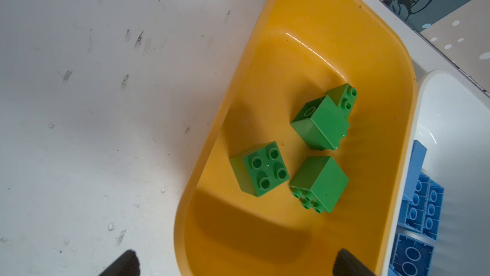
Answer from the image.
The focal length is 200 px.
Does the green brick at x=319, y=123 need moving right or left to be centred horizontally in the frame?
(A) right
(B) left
(B) left
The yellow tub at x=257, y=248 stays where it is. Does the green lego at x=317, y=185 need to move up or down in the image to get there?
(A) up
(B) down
(B) down
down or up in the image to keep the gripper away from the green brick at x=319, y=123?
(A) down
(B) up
(A) down
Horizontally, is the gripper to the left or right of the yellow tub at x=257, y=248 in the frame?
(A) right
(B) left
(B) left
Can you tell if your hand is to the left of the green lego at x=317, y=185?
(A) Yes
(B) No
(A) Yes
